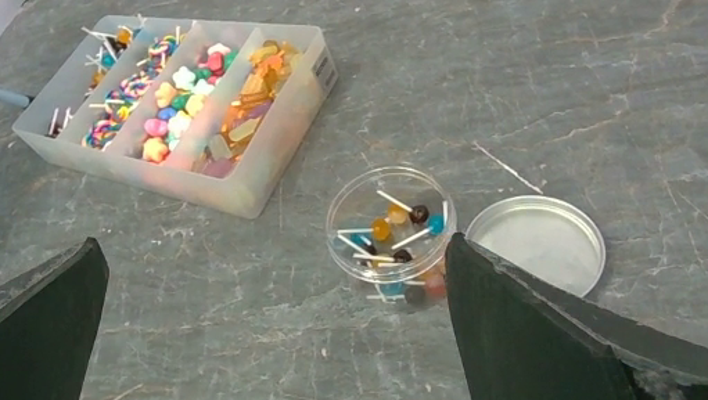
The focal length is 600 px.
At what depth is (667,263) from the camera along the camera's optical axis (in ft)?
1.260

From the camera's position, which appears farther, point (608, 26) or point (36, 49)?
point (36, 49)

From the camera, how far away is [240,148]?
502 mm

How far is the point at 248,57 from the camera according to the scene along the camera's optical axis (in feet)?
1.779

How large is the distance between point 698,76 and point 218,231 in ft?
1.233

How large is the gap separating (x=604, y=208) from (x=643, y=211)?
0.87 inches

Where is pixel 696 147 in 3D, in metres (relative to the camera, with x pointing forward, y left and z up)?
(0.423, -0.224, 0.035)

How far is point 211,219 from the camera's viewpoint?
499 millimetres

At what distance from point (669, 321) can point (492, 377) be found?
11.37 inches

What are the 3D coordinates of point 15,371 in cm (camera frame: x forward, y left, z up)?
(9.3, 5.5, -2.8)

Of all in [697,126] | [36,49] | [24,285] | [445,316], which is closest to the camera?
[24,285]

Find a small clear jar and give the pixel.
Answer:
[390,231]

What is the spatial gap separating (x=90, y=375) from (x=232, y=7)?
0.431m

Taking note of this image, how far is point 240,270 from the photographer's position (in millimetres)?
461

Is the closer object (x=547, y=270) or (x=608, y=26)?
(x=547, y=270)

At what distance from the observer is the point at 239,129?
0.511 m

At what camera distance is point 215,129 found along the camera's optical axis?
0.517 meters

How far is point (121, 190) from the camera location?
0.550m
